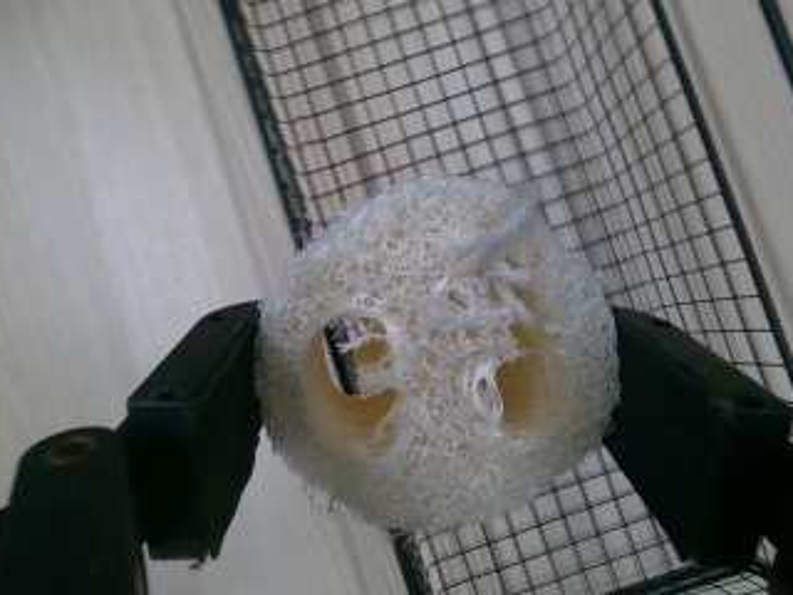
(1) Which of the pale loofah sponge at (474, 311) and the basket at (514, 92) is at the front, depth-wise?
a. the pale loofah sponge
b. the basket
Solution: a.
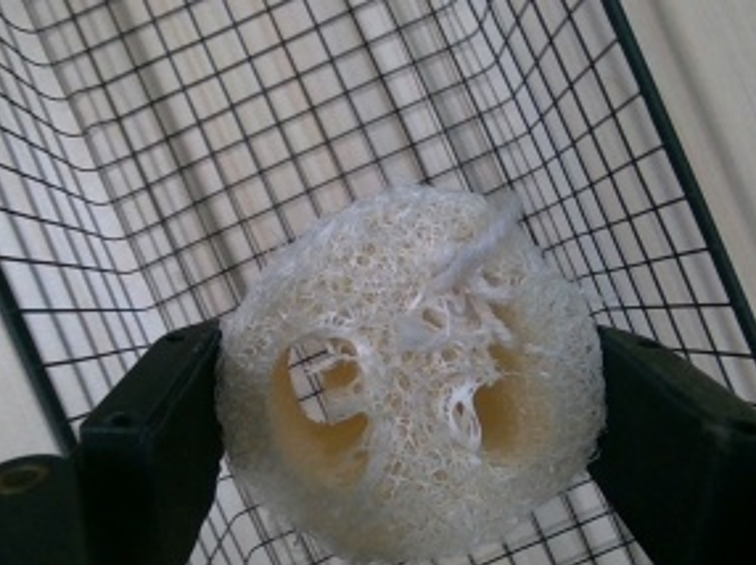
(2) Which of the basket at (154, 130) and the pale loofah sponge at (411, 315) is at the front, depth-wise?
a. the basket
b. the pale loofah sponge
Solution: b.
